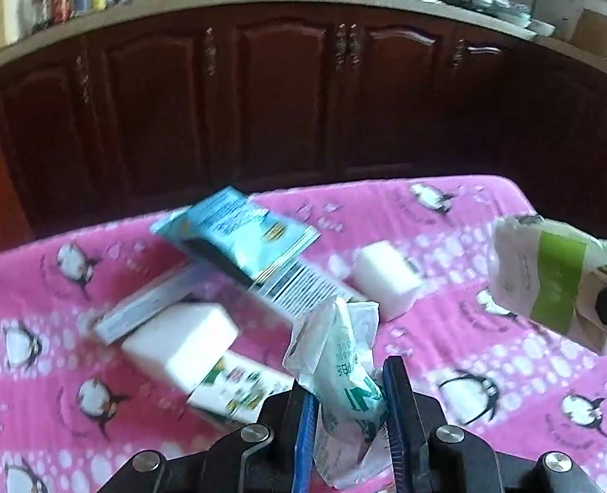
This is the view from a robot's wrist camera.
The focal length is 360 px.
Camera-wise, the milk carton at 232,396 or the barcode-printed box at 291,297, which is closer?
The milk carton
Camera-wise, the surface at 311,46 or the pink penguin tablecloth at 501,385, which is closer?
The pink penguin tablecloth at 501,385
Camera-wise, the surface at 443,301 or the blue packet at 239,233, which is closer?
The blue packet at 239,233
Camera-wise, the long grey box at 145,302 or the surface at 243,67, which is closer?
The long grey box at 145,302
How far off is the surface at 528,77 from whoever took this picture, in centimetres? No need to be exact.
116 centimetres
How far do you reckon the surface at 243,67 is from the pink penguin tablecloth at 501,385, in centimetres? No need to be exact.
106 centimetres
